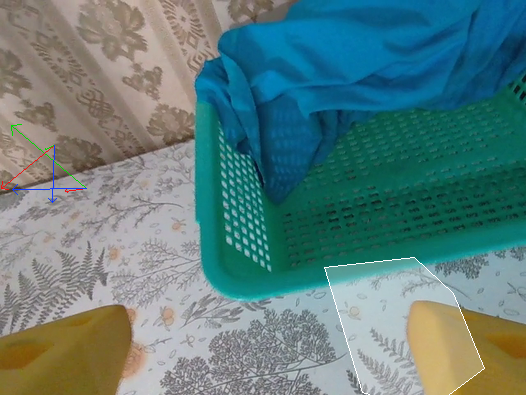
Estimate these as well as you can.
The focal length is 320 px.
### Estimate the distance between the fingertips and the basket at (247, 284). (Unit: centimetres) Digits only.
10.5

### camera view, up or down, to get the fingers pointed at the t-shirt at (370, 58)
up

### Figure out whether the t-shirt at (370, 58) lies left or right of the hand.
right

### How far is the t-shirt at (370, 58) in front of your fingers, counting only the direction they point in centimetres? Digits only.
21.3

